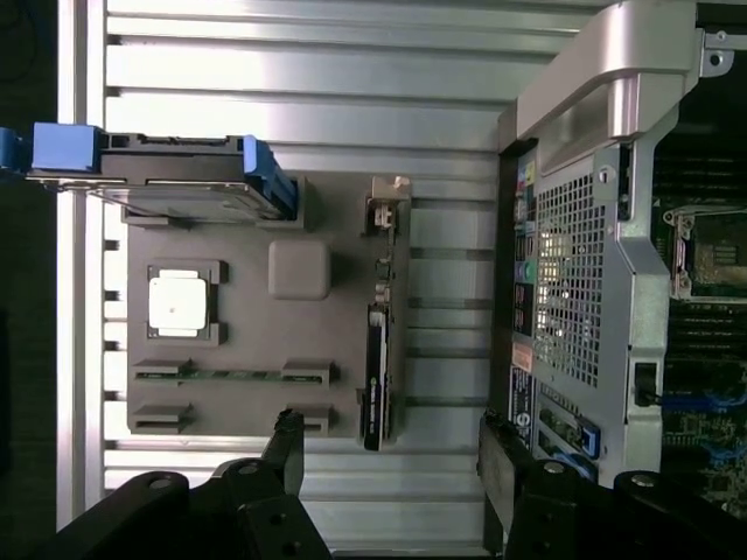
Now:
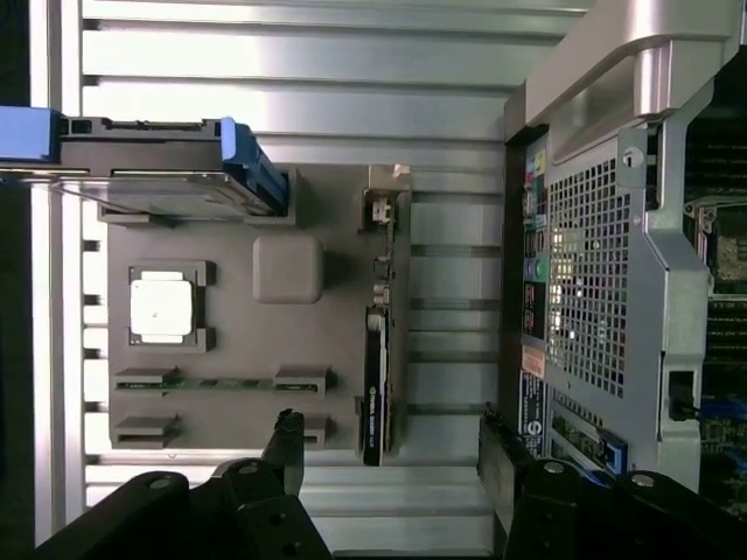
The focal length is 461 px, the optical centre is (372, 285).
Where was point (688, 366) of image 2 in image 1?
[651, 359]
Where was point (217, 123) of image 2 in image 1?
[240, 139]
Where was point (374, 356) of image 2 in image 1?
[375, 350]
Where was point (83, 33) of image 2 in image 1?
[107, 47]
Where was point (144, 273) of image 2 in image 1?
[162, 271]
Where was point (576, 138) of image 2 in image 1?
[562, 151]
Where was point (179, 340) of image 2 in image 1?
[193, 333]
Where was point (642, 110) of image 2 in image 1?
[615, 132]
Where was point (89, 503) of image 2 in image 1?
[107, 486]
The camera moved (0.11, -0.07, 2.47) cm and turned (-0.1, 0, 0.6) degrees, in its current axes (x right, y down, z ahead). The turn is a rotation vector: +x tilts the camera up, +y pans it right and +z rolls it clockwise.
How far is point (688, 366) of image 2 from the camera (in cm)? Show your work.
Same point in image 1: (651, 359)
Lens distortion: small
With the camera's turn undone = (651, 359) rotated by (0.1, 0, -0.6) degrees = (652, 355)
Parallax in x = 652 - 688 = -36 px
Pixels from centre = 652 - 372 = 280 px
Depth = (focal length × move right - pixels from centre × move ahead) / parallax = (461 × 0.11 - 280 × 2.47) / (-36) = (50.71 - 691.6) / (-36) = -640.89 / (-36) = 17.8 cm
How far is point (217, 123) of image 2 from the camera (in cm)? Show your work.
Same point in image 1: (240, 139)
Lens distortion: small
With the camera's turn undone = (240, 139) rotated by (0.1, 0, -0.6) degrees = (238, 140)
Parallax in x = 238 - 217 = 21 px
Pixels from centre = 238 - 372 = -134 px
Depth = (focal length × move right - pixels from centre × move ahead) / parallax = (461 × 0.11 - (-134) × 2.47) / 21 = (50.71 - (-330.98)) / 21 = 381.69 / 21 = 18.2 cm
